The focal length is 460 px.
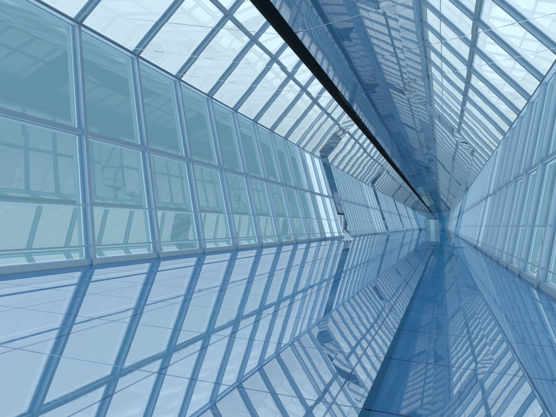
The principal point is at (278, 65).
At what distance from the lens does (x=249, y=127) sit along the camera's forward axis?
38.8 m

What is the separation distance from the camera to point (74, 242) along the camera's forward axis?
137 ft

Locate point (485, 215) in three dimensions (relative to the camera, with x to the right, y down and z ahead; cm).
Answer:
(904, 656, 2002)

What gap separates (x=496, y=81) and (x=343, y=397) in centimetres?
1014

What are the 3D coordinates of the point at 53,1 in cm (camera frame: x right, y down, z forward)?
(-403, -115, 825)

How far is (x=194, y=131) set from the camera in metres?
39.6

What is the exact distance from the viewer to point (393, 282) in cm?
712

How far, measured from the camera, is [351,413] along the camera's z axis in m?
2.15

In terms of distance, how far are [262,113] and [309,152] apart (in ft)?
29.7

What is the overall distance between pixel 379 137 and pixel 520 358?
486 inches

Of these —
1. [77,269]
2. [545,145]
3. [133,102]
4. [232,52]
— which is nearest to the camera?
[77,269]

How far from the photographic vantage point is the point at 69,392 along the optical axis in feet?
7.37

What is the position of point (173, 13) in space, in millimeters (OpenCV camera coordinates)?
(-1662, -826, 7311)

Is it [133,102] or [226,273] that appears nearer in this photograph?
[226,273]

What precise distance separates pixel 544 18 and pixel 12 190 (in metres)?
51.2

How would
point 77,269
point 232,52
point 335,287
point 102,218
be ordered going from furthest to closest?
point 102,218, point 232,52, point 77,269, point 335,287

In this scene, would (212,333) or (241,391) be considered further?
(212,333)

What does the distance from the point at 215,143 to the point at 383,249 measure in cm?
712

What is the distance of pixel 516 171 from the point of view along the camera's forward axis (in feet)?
43.0

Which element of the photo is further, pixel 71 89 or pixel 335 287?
pixel 71 89

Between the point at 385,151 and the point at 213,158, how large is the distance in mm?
20950

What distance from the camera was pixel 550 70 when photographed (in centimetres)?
1081

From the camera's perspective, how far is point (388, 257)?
12.3 m
